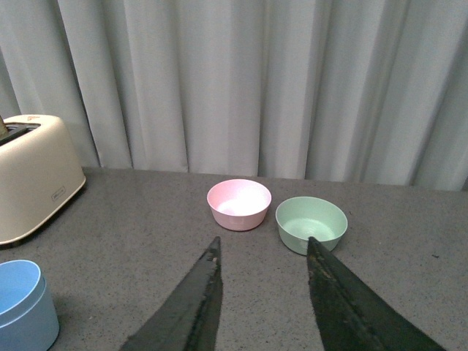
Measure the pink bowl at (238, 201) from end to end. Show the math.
Physical span: about 11.3 cm
Endpoints: (209, 205), (269, 205)
Span in pixels = 269 - 209 = 60 px
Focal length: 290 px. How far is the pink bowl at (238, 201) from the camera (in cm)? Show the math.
Distance = focal length * physical span / span in pixels = 290 * 11.3 / 60 = 54.6 cm
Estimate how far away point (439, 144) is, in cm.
64.7
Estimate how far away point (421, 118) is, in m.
0.60
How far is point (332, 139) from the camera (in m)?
0.67
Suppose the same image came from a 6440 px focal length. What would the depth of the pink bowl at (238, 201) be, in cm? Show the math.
Distance = focal length * physical span / span in pixels = 6440 * 11.3 / 60 = 1212.9 cm
